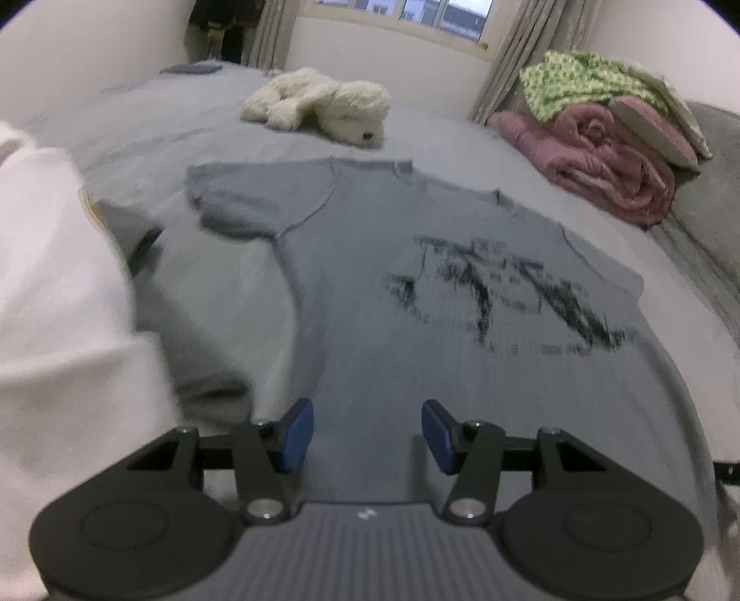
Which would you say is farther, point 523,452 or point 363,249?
point 363,249

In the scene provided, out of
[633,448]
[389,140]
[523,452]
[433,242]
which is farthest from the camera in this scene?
[389,140]

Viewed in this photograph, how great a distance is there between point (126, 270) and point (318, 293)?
0.415ft

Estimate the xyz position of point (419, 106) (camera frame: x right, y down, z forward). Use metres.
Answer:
(0.367, -1.530, 2.039)

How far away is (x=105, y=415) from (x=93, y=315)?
0.127 ft

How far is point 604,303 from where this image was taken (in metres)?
0.351

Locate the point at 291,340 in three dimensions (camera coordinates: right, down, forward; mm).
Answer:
(-44, 8, 198)

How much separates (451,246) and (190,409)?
0.913 feet

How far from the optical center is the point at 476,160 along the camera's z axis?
27.12 inches

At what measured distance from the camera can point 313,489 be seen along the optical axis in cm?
14.0

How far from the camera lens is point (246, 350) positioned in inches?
7.23

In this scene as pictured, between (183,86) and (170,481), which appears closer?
(170,481)

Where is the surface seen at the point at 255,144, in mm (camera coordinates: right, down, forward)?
(-158, -261, 428)

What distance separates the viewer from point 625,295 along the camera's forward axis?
1.299ft

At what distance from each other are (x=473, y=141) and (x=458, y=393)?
928 mm

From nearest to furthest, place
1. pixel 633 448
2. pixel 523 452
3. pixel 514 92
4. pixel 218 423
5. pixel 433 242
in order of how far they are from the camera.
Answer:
1. pixel 523 452
2. pixel 218 423
3. pixel 633 448
4. pixel 433 242
5. pixel 514 92

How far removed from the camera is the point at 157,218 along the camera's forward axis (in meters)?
0.248

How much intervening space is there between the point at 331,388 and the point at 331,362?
18mm

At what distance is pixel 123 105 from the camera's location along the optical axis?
1.697 ft

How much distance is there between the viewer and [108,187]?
267mm

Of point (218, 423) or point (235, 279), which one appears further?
point (235, 279)

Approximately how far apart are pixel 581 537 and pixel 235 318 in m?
0.197

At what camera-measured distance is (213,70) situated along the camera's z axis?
39.70 inches
